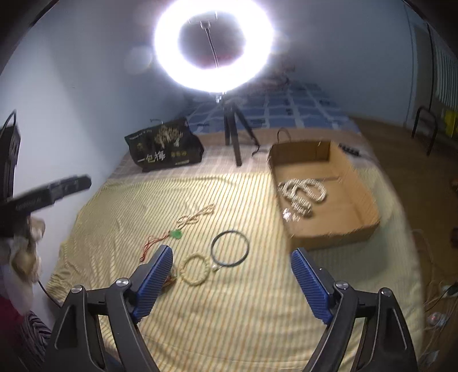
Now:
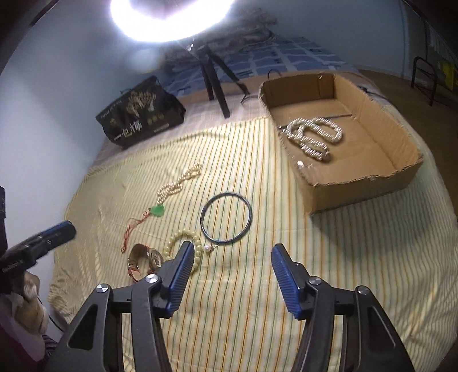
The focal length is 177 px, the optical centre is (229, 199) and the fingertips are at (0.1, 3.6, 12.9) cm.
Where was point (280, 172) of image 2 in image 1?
[273, 221]
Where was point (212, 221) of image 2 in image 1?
[220, 249]
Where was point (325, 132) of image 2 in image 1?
[312, 192]
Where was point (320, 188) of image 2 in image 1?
[295, 238]
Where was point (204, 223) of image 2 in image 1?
[213, 250]
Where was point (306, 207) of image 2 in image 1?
[287, 248]
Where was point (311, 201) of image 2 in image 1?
[289, 245]
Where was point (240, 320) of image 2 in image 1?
[232, 320]
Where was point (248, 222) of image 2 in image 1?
[245, 253]
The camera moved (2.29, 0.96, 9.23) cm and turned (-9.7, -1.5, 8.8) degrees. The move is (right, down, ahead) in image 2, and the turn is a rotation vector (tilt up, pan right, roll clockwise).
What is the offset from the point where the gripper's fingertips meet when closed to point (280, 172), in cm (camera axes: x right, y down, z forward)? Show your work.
Match in image 1: (273, 221)
Lens distortion: too large to triangulate
Depth ≈ 23.4 cm
Right of the camera ≈ 7.0 cm
Down from the camera ≈ -3.6 cm
Offset = (right, down, depth) - fingertips = (7.0, -3.6, 23.4) - (0.1, 3.6, 12.9) = (6.9, -7.2, 10.5) cm
Would the fingertips close on that exact spot? no
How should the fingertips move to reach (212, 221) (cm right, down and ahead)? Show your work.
Match in image 1: (220, 249)
Lens distortion: small
Without the rotation = (220, 249) rotated by (9.7, 1.5, -8.8) degrees = (230, 218)
Shift in x = 230 - 212 = 18 px
Pixels from centre = 230 - 229 = 1 px
Depth = (focal length × move right - pixels from centre × move ahead) / shift = (177 × 2.29 - 1 × 9.23) / 18 = (405.33 - 9.23) / 18 = 396.1 / 18 = 22.0 cm
Right of the camera = (x - centre x) × depth / focal length = (212 - 229) × 22.0 / 177 = -2.1 cm
Down from the camera = (y - centre y) × depth / focal length = (221 - 199) × 22.0 / 177 = 2.7 cm
Offset = (right, down, depth) - fingertips = (-2.1, 2.7, 22.0) - (0.1, 3.6, 12.9) = (-2.2, -0.9, 9.1) cm
Would the fingertips close on that exact spot? no
